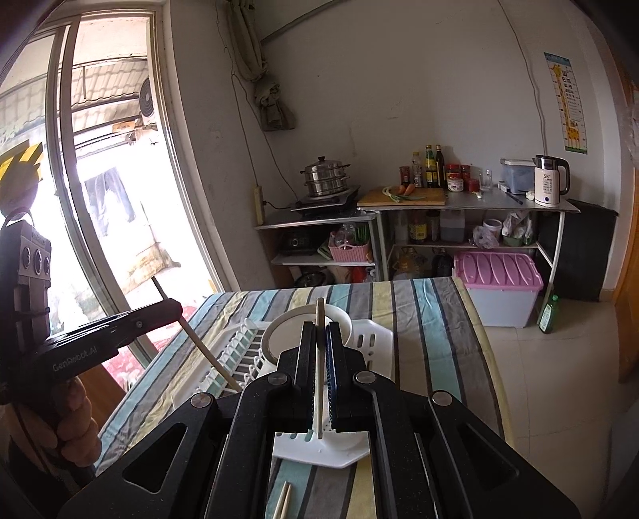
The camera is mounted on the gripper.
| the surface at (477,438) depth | 0.047 m |
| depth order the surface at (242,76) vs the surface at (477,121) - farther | The surface at (242,76) |
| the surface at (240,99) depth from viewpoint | 1.225 m |
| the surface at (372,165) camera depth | 1.463 m |
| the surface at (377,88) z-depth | 1.199 m |
